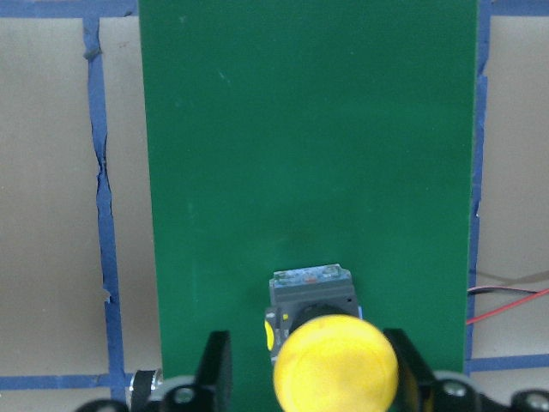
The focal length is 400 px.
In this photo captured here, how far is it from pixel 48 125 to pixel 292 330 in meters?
0.198

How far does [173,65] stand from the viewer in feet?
0.573

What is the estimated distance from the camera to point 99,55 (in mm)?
241

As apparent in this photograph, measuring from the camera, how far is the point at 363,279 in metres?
0.194

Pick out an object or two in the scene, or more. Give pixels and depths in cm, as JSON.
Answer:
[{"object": "yellow-capped button", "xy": [336, 365], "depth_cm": 13.4}]

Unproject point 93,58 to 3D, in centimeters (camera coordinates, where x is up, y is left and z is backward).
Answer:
(8.9, 11.1, -24.1)

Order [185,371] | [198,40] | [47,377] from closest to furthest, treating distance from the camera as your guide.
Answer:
1. [198,40]
2. [185,371]
3. [47,377]

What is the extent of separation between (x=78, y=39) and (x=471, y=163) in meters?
0.232

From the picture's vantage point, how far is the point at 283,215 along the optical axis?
18.7 cm

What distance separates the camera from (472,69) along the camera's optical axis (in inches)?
7.19

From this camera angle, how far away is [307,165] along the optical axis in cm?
18.5

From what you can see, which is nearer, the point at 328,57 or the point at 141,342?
the point at 328,57

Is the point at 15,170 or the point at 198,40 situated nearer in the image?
the point at 198,40

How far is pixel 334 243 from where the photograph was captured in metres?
0.191

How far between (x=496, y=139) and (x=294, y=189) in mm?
155

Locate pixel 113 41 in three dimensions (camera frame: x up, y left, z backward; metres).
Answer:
(0.099, 0.098, -0.241)

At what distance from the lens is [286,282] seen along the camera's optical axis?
175 mm

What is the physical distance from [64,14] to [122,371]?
0.755 ft
